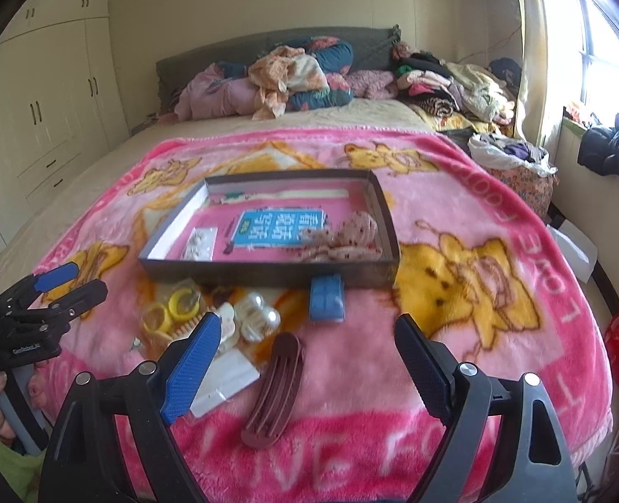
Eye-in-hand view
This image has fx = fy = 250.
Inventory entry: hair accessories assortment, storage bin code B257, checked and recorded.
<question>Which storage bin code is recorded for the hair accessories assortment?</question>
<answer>The recorded storage bin code is B257.</answer>
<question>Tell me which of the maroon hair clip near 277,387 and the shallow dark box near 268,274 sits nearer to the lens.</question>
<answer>The maroon hair clip.</answer>
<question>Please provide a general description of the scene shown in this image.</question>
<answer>A surface covered with a pink patterned blanket holds an open box and an assortment of small items, with black gripper fingers bearing blue pads in the foreground. Behind it is a bed with heaped clothing and bedding. White cupboards stand on the left and a window is on the right.</answer>
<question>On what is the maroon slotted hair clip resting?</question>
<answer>On the pink blanket</answer>
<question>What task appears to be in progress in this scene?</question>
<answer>Small personal items appear to be being sorted between the blanket and an open box.</answer>
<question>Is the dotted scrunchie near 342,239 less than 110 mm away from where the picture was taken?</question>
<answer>No.</answer>
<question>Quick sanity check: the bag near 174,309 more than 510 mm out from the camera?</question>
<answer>No.</answer>
